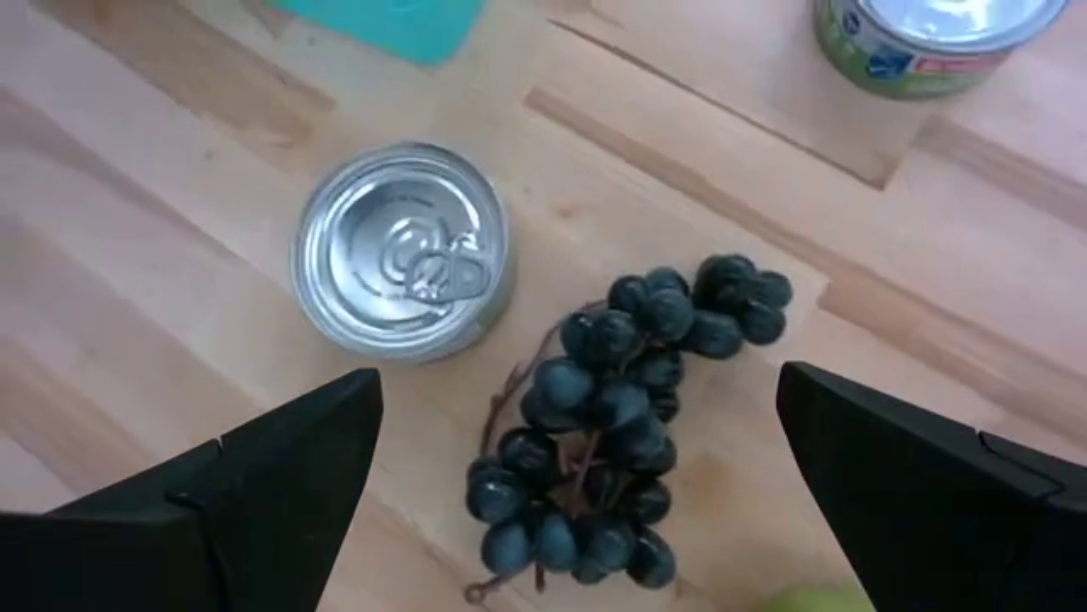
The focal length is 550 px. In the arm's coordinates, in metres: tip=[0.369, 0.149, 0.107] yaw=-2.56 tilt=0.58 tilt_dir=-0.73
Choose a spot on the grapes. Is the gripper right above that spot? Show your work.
Grapes: at (620, 417)
Going straight down, the gripper lands at: (607, 403)
Offset right in the image ~ 0.004 m
Offset up in the image ~ -0.004 m
Image right, in the arm's axes = (cos(yaw), sin(yaw)) = (cos(-2.56), sin(-2.56)) = (-0.836, -0.549)
Image up, in the arm's axes = (-sin(yaw), cos(yaw)) = (0.549, -0.836)
Move = offset right * image right + offset up * image up = 0.004 * (-0.836, -0.549) + (-0.004) * (0.549, -0.836) = (-0.006, 0.001) m
Target = tip + move = (0.369, 0.149) + (-0.006, 0.001) = (0.363, 0.150) m
Length of the move = sqrt((-0.006)**2 + 0.001**2) = 0.006 m
Lined up (within 0.02 m)? 0.006 < 0.02, so yes
